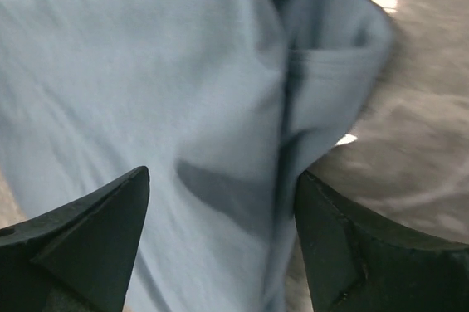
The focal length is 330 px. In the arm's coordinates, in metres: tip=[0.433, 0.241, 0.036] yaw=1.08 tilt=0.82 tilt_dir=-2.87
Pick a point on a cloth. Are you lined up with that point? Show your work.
Cloth: at (211, 60)
Where the gripper would land, going straight down: (219, 174)
Error right in the picture ≈ 0.006 m, after correcting for the viewing angle (in raw pixels, the point is left of the landing spot)
Error up in the picture ≈ 0.052 m
Picture right, in the arm's axes = (cos(yaw), sin(yaw)) = (cos(1.08), sin(1.08)) = (0.471, 0.882)
Picture up, in the arm's axes = (-sin(yaw), cos(yaw)) = (-0.882, 0.471)
Move = error right × picture right + error up × picture up = 0.006 × (0.471, 0.882) + 0.052 × (-0.882, 0.471) = (-0.043, 0.030) m
Goal = tip + move = (0.433, 0.241) + (-0.043, 0.030) = (0.390, 0.271) m
Distance to move = √((-0.043)² + 0.030²) = 0.052 m
Lined up (within 0.02 m)? 0.052 ≥ 0.02, so no
